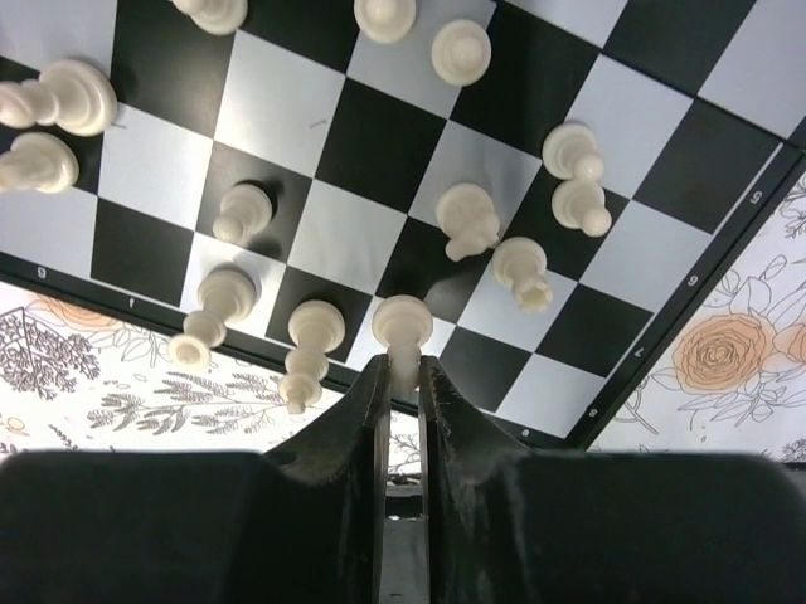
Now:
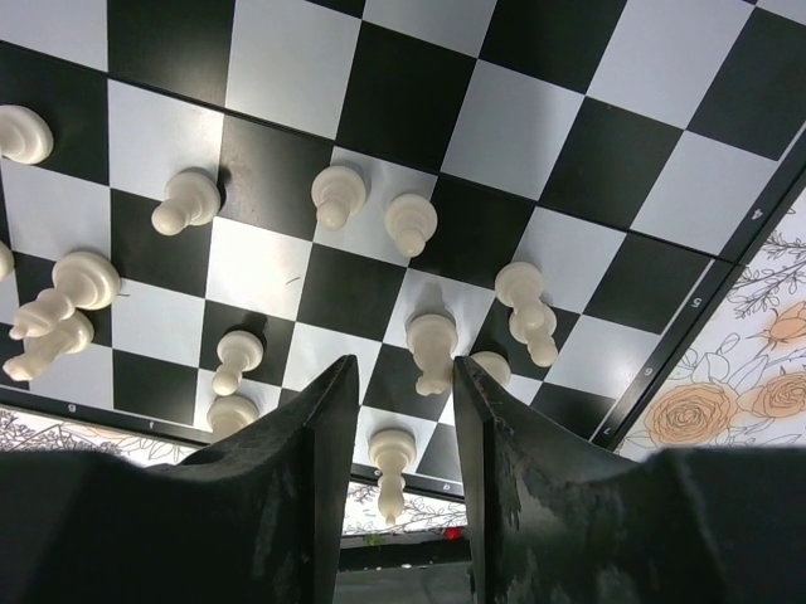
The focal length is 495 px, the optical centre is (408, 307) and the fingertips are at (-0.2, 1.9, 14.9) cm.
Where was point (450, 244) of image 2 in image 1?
[499, 94]
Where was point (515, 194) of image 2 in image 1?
[578, 36]
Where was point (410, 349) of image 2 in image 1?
[438, 226]
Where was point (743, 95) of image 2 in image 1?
out of view
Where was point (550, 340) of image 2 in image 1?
[603, 207]
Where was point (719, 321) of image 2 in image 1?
[767, 238]
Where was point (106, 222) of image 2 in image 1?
[109, 28]
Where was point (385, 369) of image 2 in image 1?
[408, 248]
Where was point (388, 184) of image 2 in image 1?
[440, 6]
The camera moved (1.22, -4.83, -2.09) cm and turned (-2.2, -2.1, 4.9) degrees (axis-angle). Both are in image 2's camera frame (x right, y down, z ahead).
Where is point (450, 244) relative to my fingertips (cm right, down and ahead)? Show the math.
In image 1: (499, 94)
Lens distortion: small
Corrected for the turn = (499, 94) rotated by (2.2, 2.1, -4.9) degrees = (500, 62)
Shift in y = 62 - 244 = -182 px
Pixels from centre = 62 - 307 = -245 px
Depth = (focal length * move down - pixels from centre * move ahead) / shift = (495 * (-4.83) - (-245) * (-2.09)) / (-182) = (-2390.85 - 512.05) / (-182) = -2902.9 / (-182) = 16.0 cm
Right of the camera = (x - centre x) * depth / focal length = (450 - 408) * 16.0 / 495 = 1.4 cm
Down from the camera = (y - centre y) * depth / focal length = (244 - 307) * 16.0 / 495 = -2.0 cm
Offset = (right, down, depth) - fingertips = (1.4, -2.0, 16.0) - (-0.2, 1.9, 14.9) = (1.6, -3.9, 1.1) cm
Between the fingers? no
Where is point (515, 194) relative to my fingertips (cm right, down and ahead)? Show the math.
In image 1: (578, 36)
Lens distortion: small
Corrected for the turn = (578, 36) rotated by (2.2, 2.1, -4.9) degrees = (577, -8)
Shift in y = -8 - 194 = -202 px
Pixels from centre = -8 - 307 = -315 px
Depth = (focal length * move down - pixels from centre * move ahead) / shift = (495 * (-4.83) - (-315) * (-2.09)) / (-202) = (-2390.85 - 658.35) / (-202) = -3049.2 / (-202) = 15.1 cm
Right of the camera = (x - centre x) * depth / focal length = (515 - 408) * 15.1 / 495 = 3.3 cm
Down from the camera = (y - centre y) * depth / focal length = (194 - 307) * 15.1 / 495 = -3.4 cm
Offset = (right, down, depth) - fingertips = (3.3, -3.4, 15.1) - (-0.2, 1.9, 14.9) = (3.5, -5.3, 0.2) cm
Between the fingers? no
